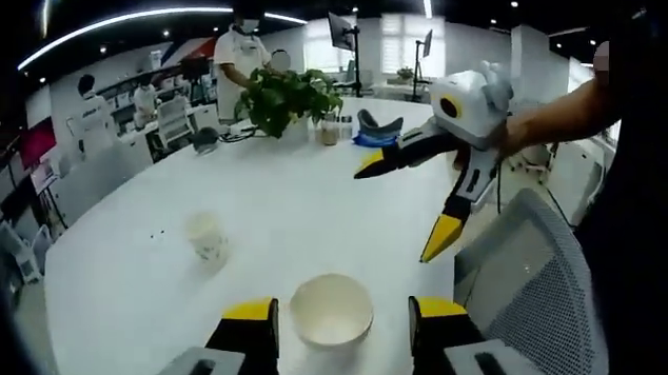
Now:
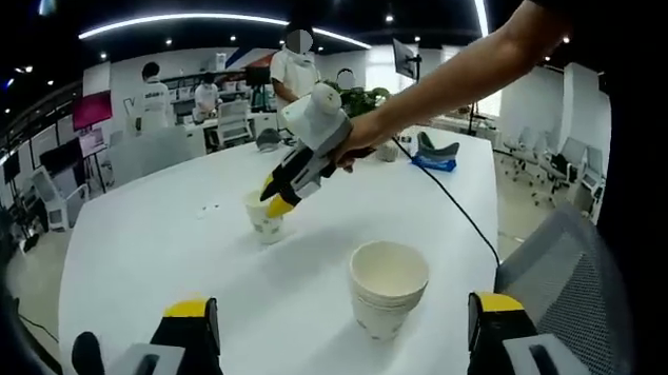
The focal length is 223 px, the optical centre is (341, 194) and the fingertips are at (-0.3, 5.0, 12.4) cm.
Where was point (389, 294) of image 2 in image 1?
[335, 342]
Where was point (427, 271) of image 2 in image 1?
[371, 307]
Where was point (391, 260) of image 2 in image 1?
[332, 301]
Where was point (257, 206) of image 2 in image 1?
[195, 237]
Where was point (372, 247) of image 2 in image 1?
[311, 285]
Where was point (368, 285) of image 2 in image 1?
[312, 336]
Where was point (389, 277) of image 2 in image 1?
[332, 321]
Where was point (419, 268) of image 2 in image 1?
[363, 305]
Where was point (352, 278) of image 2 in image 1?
[293, 327]
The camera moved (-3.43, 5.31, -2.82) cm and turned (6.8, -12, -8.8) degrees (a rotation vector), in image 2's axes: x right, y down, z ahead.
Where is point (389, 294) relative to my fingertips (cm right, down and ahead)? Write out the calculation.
Same point in image 1: (335, 342)
Lens distortion: too large to triangulate
Estimated depth ≈ 16.1 cm
Right of the camera ≈ 3.8 cm
Down from the camera ≈ 8.0 cm
From the fingertips = (right, down, depth) − fingertips = (3.8, 8.0, 16.1) − (-0.3, 5.0, 12.4) = (4.1, 3.0, 3.7) cm
Between the fingers? no
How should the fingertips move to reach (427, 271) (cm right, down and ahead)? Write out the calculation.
Same point in image 1: (371, 307)
Lens distortion: small
Corrected for the turn = (371, 307) rotated by (-6.8, 12, 8.8) degrees = (402, 356)
Parallax in y = 356 − 271 = 85 px
Pixels from centre = 356 − 194 = 162 px
Depth = (focal length × move down − pixels from centre × move ahead) / parallax = (223 × 5.31 − 162 × (-2.82)) / 85 = (1184.13 − (-456.84)) / 85 = 1640.97 / 85 = 19.3 cm
Right of the camera ≈ 8.2 cm
Down from the camera ≈ 7.4 cm
From the fingertips = (right, down, depth) − fingertips = (8.2, 7.4, 19.3) − (-0.3, 5.0, 12.4) = (8.5, 2.4, 6.9) cm
Between the fingers? no
